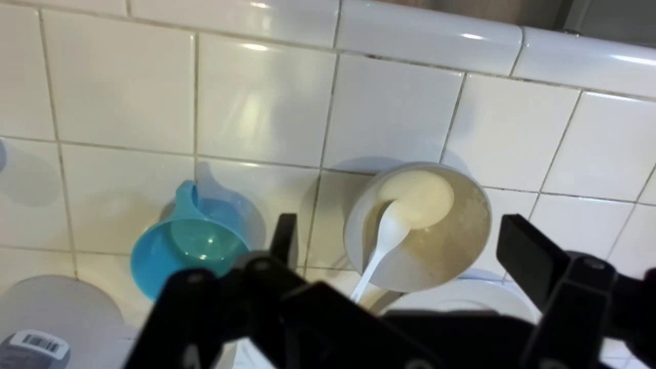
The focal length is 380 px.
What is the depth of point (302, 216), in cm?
37.1
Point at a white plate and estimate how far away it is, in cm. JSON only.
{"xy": [463, 293], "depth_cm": 41.1}
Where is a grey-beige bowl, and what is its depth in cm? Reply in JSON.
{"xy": [441, 249], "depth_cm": 34.8}
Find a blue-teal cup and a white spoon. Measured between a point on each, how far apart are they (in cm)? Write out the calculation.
Blue-teal cup: pixel (195, 240), depth ≈ 35.9 cm
White spoon: pixel (392, 227), depth ≈ 34.6 cm
Difference across the image ≈ 18.7 cm
Depth difference = 35.9 − 34.6 = 1.3 cm
Straight-line distance = √(difference across the image² + depth difference²) = √(18.7² + 1.3²) = 18.7 cm
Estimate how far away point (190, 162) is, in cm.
33.9
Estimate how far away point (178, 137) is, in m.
0.33
